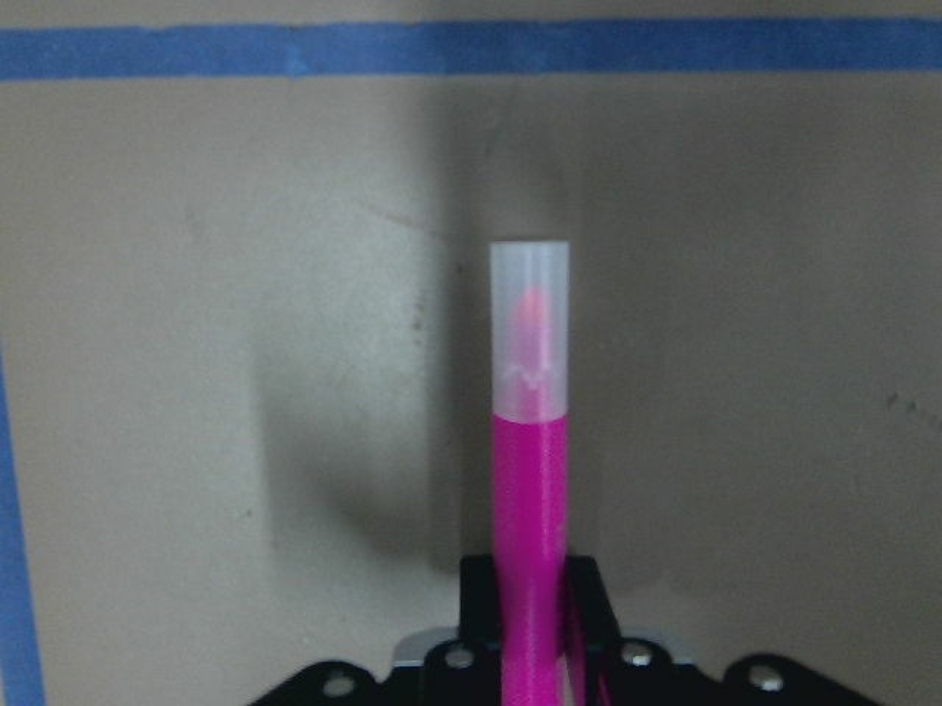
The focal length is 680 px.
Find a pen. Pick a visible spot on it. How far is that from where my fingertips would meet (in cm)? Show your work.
Where the fingertips would meet: pixel (527, 599), depth ≈ 16.0 cm
Pen: pixel (527, 271), depth ≈ 13.3 cm
Forward = object depth - fingertip depth = 13.3 - 16.0 = -2.7 cm
Right of the fingertips ≈ -0.2 cm
Down from the fingertips ≈ -7.4 cm
Total distance = √(forward² + right² + down²) = √((-2.7)² + (-0.2)² + (-7.4)²) = 7.9 cm
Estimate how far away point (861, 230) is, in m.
0.143
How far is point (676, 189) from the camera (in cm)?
14.3
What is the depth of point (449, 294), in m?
0.149
